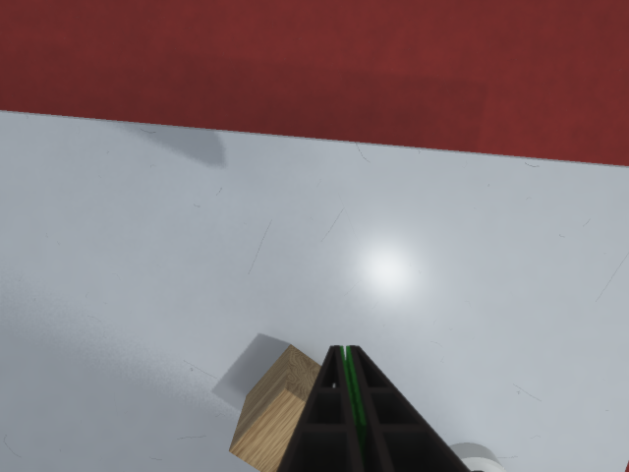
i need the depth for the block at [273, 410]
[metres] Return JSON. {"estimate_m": 0.225}
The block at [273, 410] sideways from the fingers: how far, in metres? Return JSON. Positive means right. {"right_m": -0.045}
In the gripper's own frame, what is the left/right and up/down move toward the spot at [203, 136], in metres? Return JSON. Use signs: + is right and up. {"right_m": -0.114, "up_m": 0.107}
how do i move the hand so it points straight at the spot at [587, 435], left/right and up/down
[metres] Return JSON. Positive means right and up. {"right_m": 0.302, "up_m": -0.220}
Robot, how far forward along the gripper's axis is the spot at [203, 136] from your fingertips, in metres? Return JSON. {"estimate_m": 0.175}
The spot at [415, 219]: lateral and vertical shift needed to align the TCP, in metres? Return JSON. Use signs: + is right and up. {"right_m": 0.088, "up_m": 0.029}
